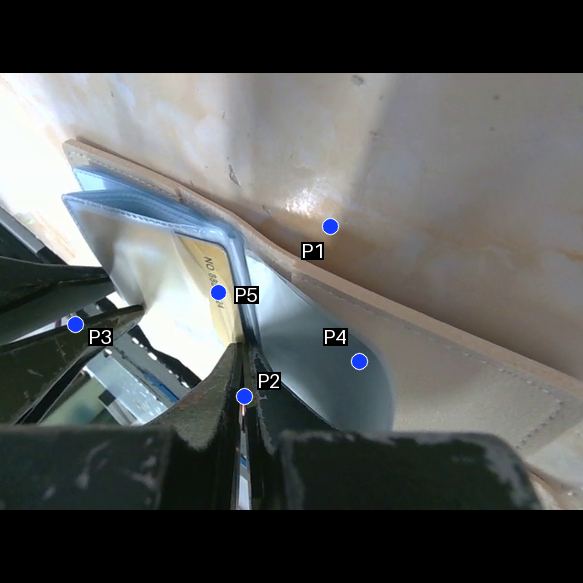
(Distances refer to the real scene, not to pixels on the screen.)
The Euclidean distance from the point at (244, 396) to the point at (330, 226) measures fifty millimetres.
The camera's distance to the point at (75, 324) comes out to one hundred seventeen millimetres.
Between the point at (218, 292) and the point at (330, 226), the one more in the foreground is the point at (330, 226).
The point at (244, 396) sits one hundred three millimetres from the camera.
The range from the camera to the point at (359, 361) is one hundred one millimetres.
